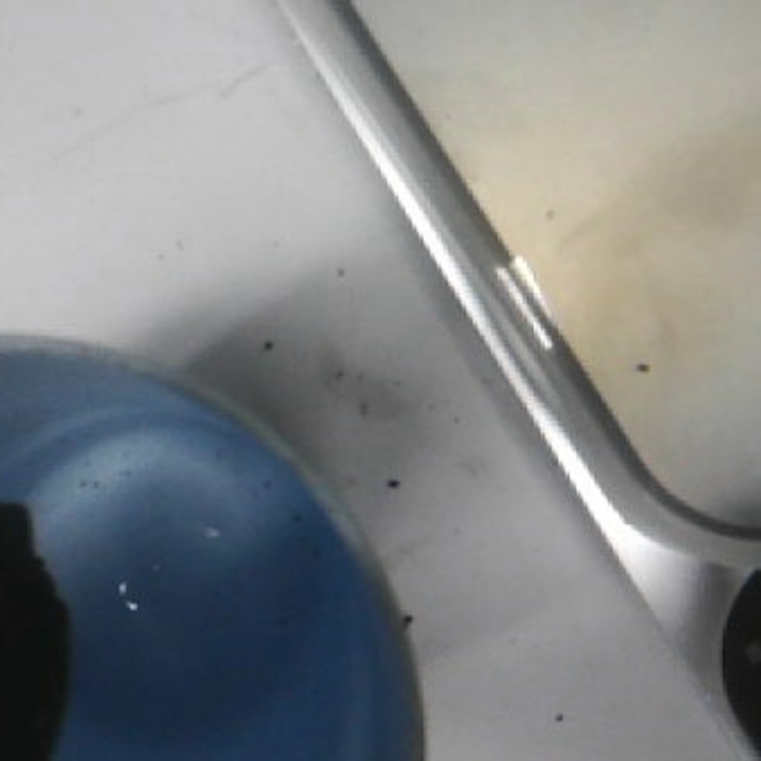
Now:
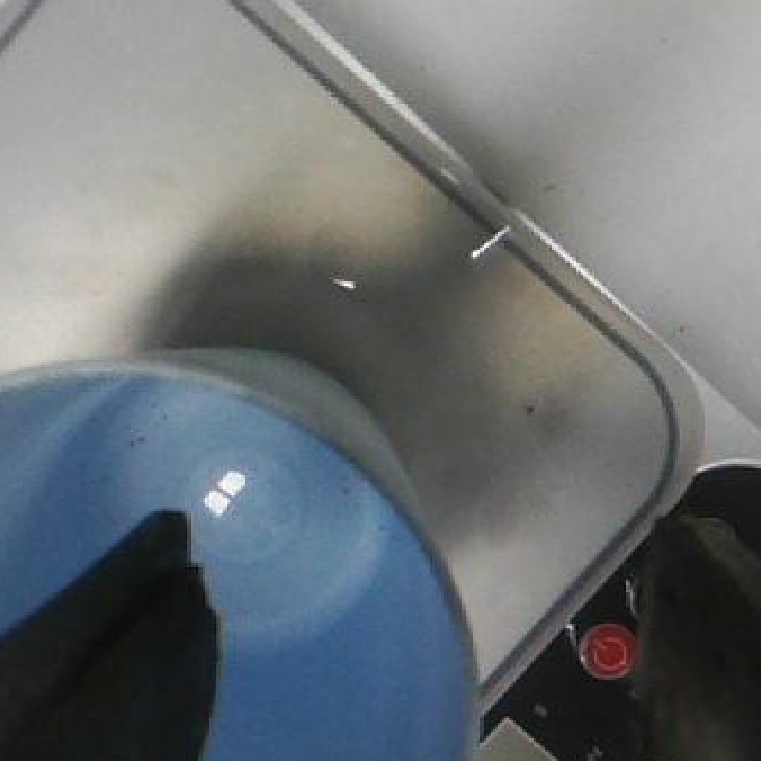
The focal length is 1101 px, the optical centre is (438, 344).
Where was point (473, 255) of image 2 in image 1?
out of view
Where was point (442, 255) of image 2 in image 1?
out of view
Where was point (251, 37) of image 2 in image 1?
out of view
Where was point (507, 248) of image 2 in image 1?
out of view
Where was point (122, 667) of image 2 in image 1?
on the gripper
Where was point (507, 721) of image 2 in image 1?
out of view
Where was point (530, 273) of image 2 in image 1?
out of view
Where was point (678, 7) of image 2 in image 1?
out of view
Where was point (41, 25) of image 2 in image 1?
out of view
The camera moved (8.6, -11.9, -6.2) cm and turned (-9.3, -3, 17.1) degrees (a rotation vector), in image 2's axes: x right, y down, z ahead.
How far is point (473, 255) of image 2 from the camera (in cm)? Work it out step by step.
In image 1: out of view, so can't triangulate
Depth ≈ 19.4 cm
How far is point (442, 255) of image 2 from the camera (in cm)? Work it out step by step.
In image 1: out of view, so can't triangulate
Depth ≈ 19.4 cm
